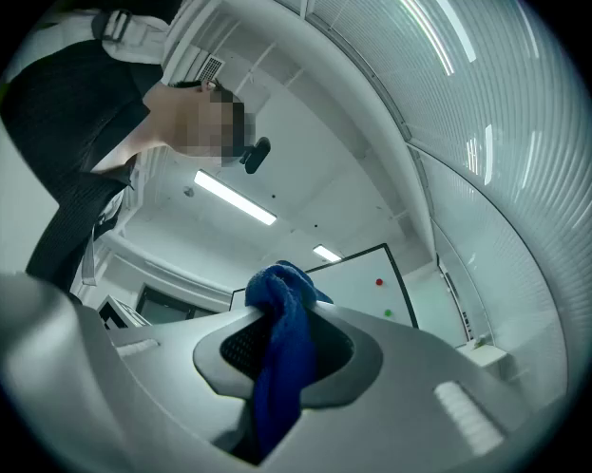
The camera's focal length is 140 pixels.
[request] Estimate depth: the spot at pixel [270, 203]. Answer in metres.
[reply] 2.341 m
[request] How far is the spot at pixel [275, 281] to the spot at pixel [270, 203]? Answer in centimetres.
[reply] 235.2 cm
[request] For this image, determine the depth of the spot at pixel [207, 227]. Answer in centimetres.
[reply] 254.8 cm
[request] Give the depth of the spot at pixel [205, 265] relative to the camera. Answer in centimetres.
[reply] 231.0 cm
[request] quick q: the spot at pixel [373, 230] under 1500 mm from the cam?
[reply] no
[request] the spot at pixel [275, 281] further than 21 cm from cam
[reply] no
